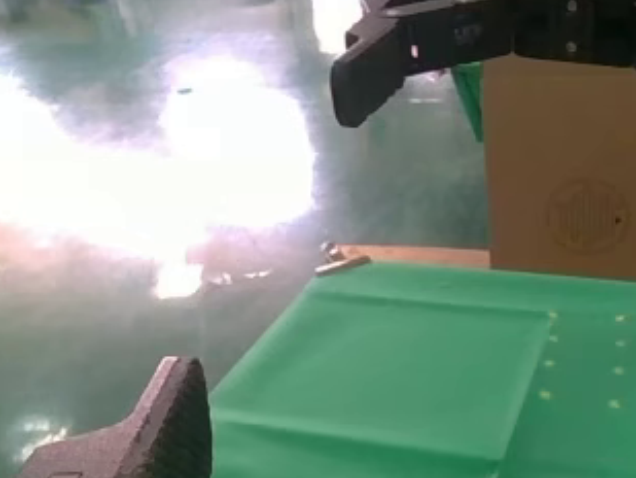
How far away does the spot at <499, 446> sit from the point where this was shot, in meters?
Estimated at 0.803m.

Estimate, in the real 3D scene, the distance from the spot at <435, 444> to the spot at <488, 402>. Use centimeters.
I get 8.4cm.

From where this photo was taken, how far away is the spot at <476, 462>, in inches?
It's 30.9in away.

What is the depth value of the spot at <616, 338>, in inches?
Depth: 37.0in.

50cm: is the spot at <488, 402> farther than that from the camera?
yes

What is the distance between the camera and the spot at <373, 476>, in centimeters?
The spot at <373, 476> sits about 77.9cm away.

